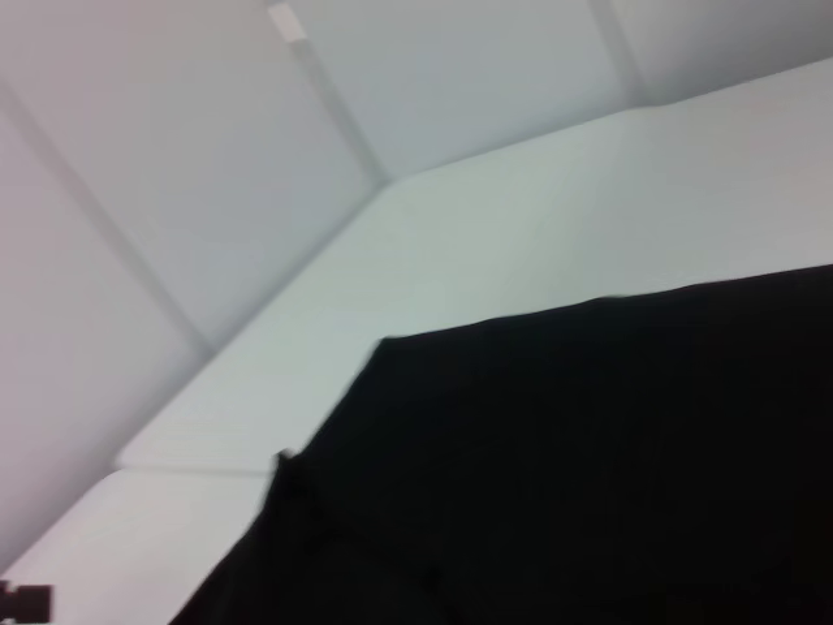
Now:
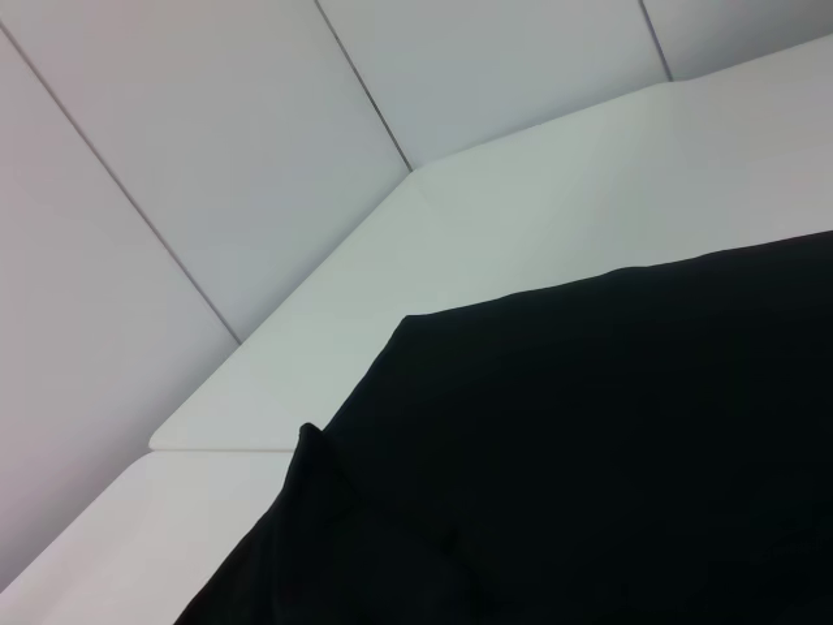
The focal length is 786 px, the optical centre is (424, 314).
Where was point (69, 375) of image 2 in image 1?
[34, 391]
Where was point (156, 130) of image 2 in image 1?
[128, 142]
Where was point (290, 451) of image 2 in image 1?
[263, 475]
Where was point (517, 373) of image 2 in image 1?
[495, 402]
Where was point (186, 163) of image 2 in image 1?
[158, 175]
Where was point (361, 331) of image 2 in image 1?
[335, 351]
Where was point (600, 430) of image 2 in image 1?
[580, 466]
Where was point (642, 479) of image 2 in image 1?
[622, 520]
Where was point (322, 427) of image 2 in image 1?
[296, 453]
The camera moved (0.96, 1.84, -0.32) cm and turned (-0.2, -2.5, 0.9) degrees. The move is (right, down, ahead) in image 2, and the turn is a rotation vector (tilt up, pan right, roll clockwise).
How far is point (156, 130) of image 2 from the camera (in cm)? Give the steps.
Match in image 1: (128, 142)
Lens distortion: small
Without the rotation = (128, 142) rotated by (0.2, 2.5, -0.9) degrees = (164, 146)
Shift in y = 146 - 130 = 16 px
Pixels from centre = 146 - 314 = -168 px
Depth = (focal length * move down - pixels from centre * move ahead) / shift = (786 * 1.84 - (-168) * (-0.32)) / 16 = (1446.24 - 53.76) / 16 = 1392.48 / 16 = 87.0 cm
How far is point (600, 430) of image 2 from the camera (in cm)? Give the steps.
Match in image 1: (580, 466)
Lens distortion: small
Without the rotation = (580, 466) rotated by (0.2, 2.5, -0.9) degrees = (618, 462)
Shift in y = 462 - 430 = 32 px
Pixels from centre = 462 - 314 = 148 px
Depth = (focal length * move down - pixels from centre * move ahead) / shift = (786 * 1.84 - 148 * (-0.32)) / 32 = (1446.24 - (-47.36)) / 32 = 1493.6 / 32 = 46.7 cm
